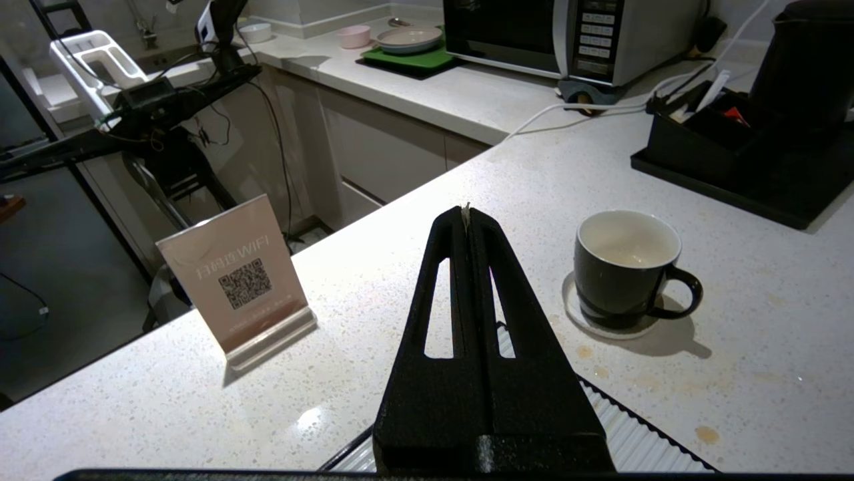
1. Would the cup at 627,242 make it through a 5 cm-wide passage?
No
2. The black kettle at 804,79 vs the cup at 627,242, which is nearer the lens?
cup
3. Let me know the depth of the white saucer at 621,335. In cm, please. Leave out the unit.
43.4
